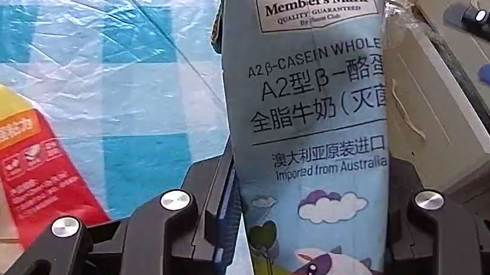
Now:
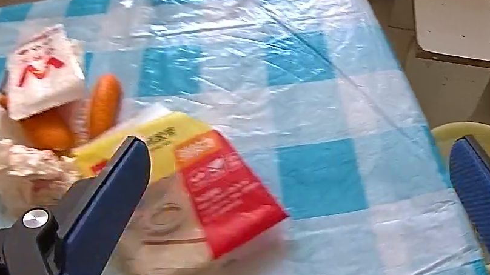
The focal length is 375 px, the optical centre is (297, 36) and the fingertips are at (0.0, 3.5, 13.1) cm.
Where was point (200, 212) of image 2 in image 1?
[14, 207]
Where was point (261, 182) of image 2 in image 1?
[81, 176]
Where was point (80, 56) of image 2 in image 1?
out of view
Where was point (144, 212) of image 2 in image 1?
out of view
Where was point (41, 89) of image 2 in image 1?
out of view
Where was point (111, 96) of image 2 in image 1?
out of view
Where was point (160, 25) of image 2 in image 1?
out of view
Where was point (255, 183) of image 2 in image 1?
[74, 177]
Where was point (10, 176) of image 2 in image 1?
out of view
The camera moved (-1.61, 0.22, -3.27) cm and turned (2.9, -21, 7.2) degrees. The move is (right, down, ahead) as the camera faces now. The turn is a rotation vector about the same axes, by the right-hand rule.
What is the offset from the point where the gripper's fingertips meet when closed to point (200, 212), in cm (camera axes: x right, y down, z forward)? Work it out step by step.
In image 1: (14, 207)
Lens distortion: too large to triangulate
Depth ≈ 20.1 cm
Right of the camera ≈ -5.8 cm
Down from the camera ≈ 10.6 cm
Offset = (right, down, depth) - fingertips = (-5.8, 10.6, 20.1) - (0.0, 3.5, 13.1) = (-5.8, 7.1, 7.0) cm
Between the fingers? no
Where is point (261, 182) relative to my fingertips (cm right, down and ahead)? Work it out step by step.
In image 1: (81, 176)
Lens distortion: too large to triangulate
Depth ≈ 22.4 cm
Right of the camera ≈ -2.3 cm
Down from the camera ≈ 9.3 cm
Offset = (right, down, depth) - fingertips = (-2.3, 9.3, 22.4) - (0.0, 3.5, 13.1) = (-2.3, 5.8, 9.3) cm
Between the fingers? no
